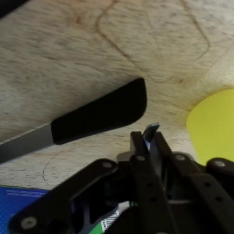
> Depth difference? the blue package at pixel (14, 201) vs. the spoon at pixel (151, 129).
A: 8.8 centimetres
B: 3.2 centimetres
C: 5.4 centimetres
C: 5.4 centimetres
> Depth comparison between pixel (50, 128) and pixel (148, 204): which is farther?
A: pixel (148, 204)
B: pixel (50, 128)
B: pixel (50, 128)
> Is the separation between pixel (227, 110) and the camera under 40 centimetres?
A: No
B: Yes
B: Yes
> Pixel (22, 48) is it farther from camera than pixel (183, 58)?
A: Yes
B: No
B: No
